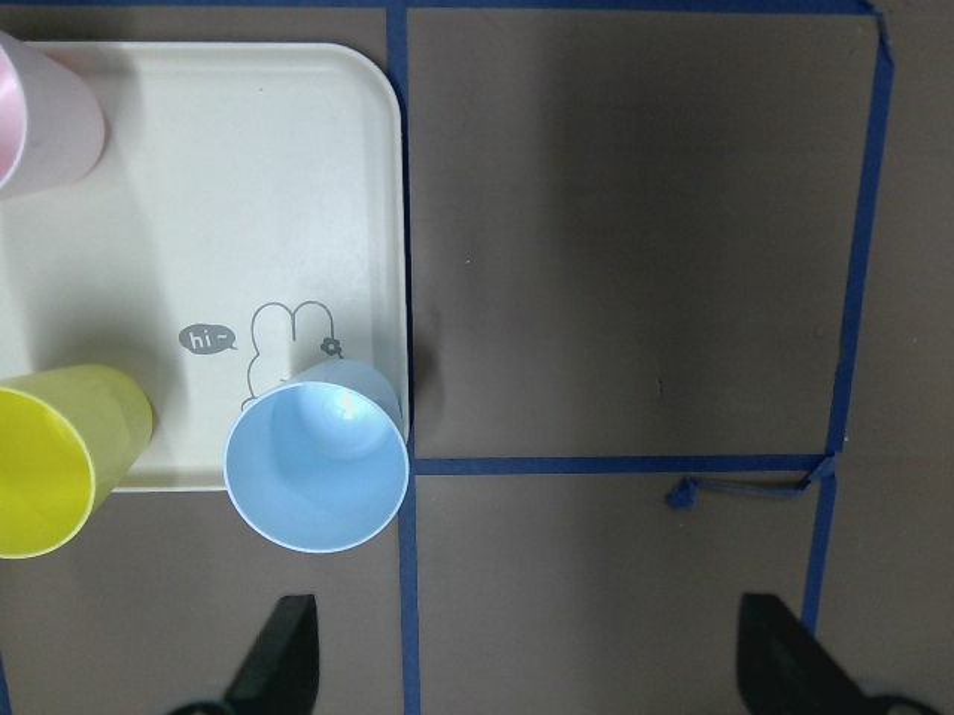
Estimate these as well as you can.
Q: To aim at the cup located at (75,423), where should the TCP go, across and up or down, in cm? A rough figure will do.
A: Left 18 centimetres / up 2 centimetres.
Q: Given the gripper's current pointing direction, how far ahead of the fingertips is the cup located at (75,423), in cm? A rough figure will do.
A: 12 centimetres.
